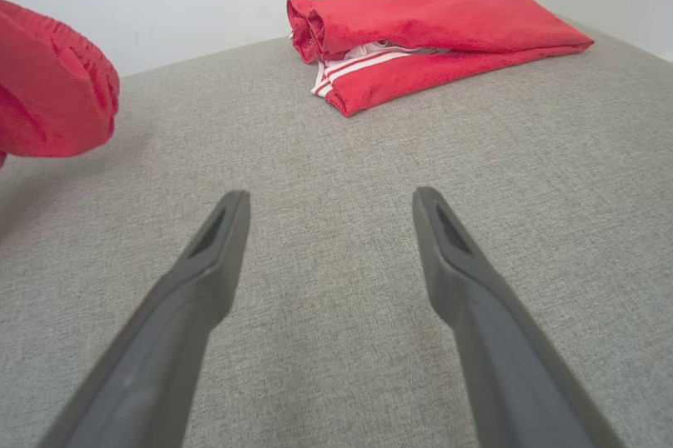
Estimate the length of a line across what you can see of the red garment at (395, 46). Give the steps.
Actual size: about 21.4 cm
Opposite edges: (303, 59), (565, 23)
Size in the image = sqrt((565 - 303)^2 + (59 - 23)^2) = 264 px
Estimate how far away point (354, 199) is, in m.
0.215
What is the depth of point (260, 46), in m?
0.426
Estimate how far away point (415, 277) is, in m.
0.179
